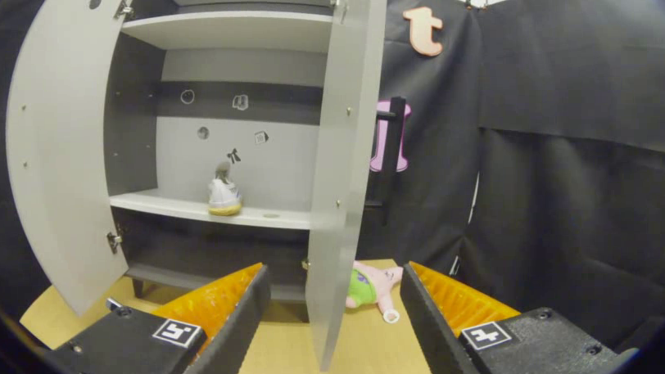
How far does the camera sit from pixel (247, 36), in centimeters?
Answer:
Roughly 50.0 centimeters.
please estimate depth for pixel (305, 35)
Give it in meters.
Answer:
Roughly 0.491 meters.
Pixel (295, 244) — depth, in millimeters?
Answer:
Roughly 777 millimeters.
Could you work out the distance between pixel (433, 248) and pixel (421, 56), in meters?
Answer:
Roughly 1.014 meters.
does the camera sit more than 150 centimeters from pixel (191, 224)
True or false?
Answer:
False.
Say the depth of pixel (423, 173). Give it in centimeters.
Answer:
Roughly 108.6 centimeters.
